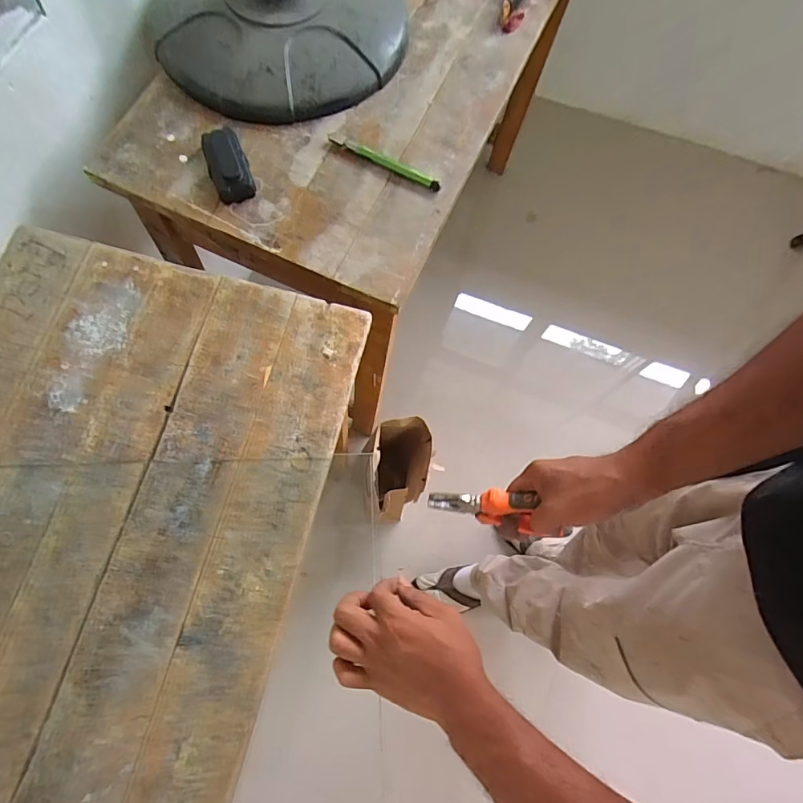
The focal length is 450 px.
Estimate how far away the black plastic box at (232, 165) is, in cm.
62.0
